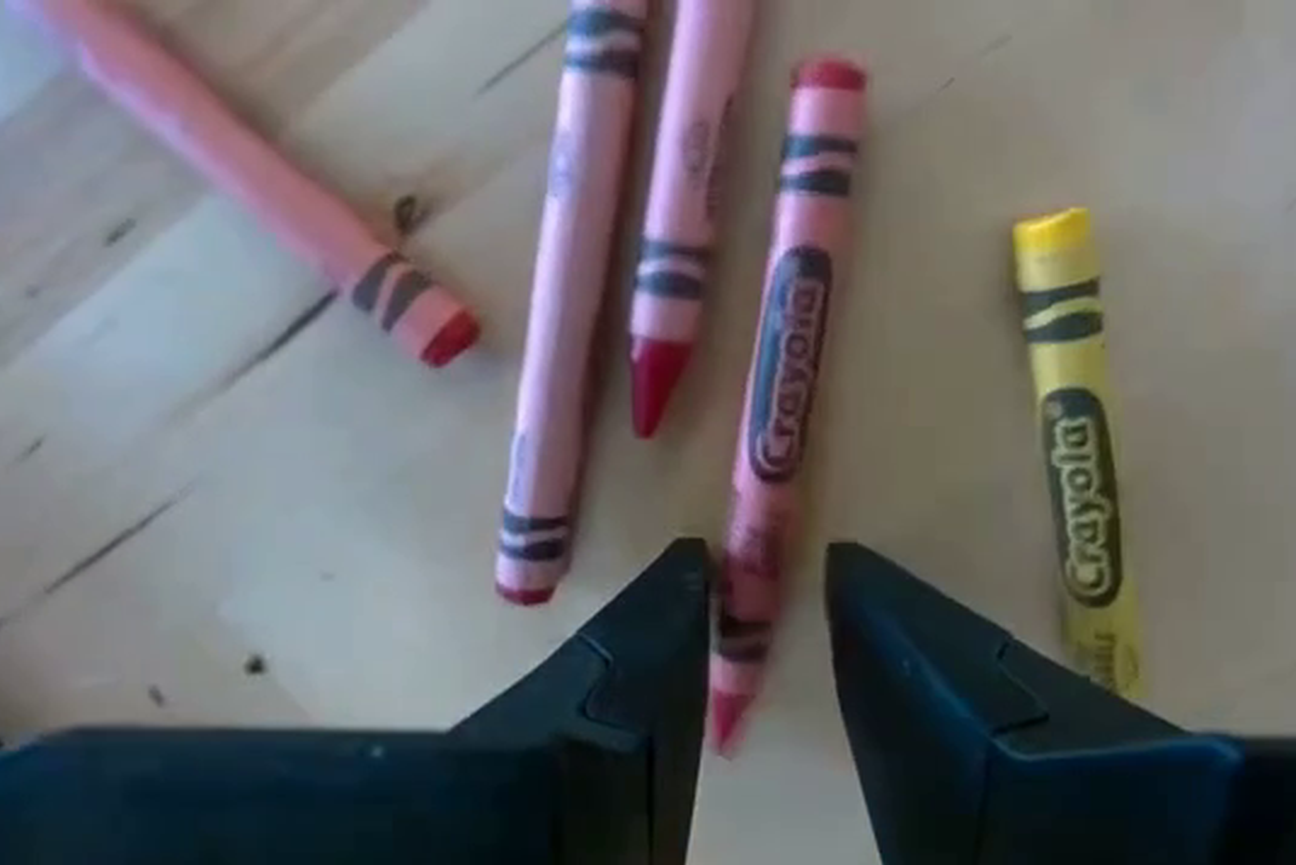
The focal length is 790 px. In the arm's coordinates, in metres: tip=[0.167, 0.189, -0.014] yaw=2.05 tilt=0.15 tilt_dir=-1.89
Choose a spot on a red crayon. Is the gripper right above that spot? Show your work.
Red crayon: at (778, 415)
Going straight down, the gripper lands at: (779, 579)
Gap right in the image ≈ -0.001 m
Gap up in the image ≈ 0.024 m
Image right, in the arm's axes = (cos(yaw), sin(yaw)) = (cos(2.05), sin(2.05)) = (-0.461, 0.887)
Image up, in the arm's axes = (-sin(yaw), cos(yaw)) = (-0.887, -0.461)
Move = gap right * image right + gap up * image up = -0.001 * (-0.461, 0.887) + 0.024 * (-0.887, -0.461) = (-0.021, -0.012) m
New position = tip + move = (0.167, 0.189) + (-0.021, -0.012) = (0.146, 0.177) m
Distance to move = sqrt((-0.021)^2 + (-0.012)^2) = 0.024 m
Lined up (within 0.02 m)? 0.024 >= 0.02, so no
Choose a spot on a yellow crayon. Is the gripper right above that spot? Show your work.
Yellow crayon: at (1079, 461)
Going straight down, the gripper lands at: (779, 579)
Gap right in the image ≈ 0.037 m
Gap up in the image ≈ 0.019 m
Image right, in the arm's axes = (cos(yaw), sin(yaw)) = (cos(2.05), sin(2.05)) = (-0.461, 0.887)
Image up, in the arm's axes = (-sin(yaw), cos(yaw)) = (-0.887, -0.461)
Move = gap right * image right + gap up * image up = 0.037 * (-0.461, 0.887) + 0.019 * (-0.887, -0.461) = (-0.034, 0.024) m
New position = tip + move = (0.167, 0.189) + (-0.034, 0.024) = (0.133, 0.213) m
Distance to move = sqrt((-0.034)^2 + 0.024^2) = 0.042 m
Lined up (within 0.02 m)? 0.042 >= 0.02, so no
